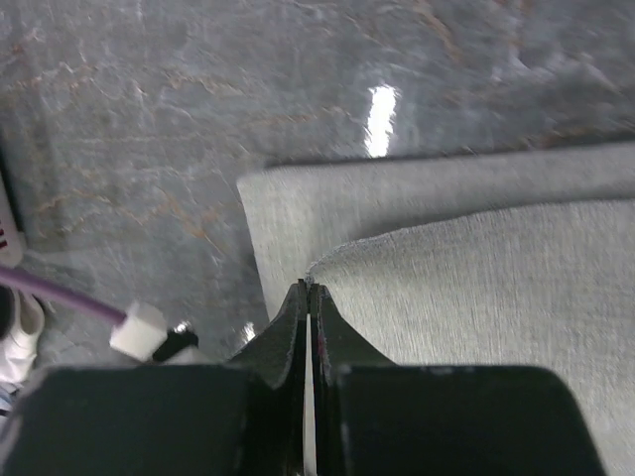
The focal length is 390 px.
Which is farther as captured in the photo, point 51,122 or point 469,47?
point 51,122

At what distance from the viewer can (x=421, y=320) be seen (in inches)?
6.59

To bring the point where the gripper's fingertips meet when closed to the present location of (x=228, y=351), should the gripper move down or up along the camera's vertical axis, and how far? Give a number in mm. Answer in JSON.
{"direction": "down", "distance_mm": 55}

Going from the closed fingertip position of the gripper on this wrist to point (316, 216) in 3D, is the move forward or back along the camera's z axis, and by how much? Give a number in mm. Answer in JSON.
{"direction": "forward", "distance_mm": 30}

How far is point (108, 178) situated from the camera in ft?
0.820

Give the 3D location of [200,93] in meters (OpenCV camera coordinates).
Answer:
(-0.057, -0.072, 0.191)

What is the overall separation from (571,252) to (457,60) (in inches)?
3.06

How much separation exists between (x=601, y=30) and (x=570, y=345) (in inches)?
4.23

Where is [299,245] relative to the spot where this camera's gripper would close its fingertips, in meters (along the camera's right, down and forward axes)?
(-0.006, -0.018, 0.039)

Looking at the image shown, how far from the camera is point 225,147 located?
19.6cm

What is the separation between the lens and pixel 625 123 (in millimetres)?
119

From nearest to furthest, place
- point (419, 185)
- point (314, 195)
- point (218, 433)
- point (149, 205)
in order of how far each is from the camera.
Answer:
point (218, 433)
point (419, 185)
point (314, 195)
point (149, 205)

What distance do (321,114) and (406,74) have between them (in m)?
0.039

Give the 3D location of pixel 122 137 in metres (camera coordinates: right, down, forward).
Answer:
(-0.115, -0.060, 0.229)

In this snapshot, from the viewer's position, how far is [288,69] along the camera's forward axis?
0.539 feet

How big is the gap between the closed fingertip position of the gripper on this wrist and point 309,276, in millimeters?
33

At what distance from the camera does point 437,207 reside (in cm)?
15.3

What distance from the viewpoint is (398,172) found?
157 millimetres

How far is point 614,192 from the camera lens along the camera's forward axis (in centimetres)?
12.5

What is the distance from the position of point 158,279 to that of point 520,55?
0.242 m

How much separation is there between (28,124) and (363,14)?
0.255 metres

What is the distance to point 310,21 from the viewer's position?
15.2 cm

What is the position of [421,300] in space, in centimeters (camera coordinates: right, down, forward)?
(4.5, 2.6, 16.4)

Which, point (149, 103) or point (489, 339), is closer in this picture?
point (489, 339)

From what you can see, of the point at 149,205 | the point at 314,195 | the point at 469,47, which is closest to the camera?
the point at 469,47

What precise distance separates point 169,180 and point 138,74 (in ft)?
0.190
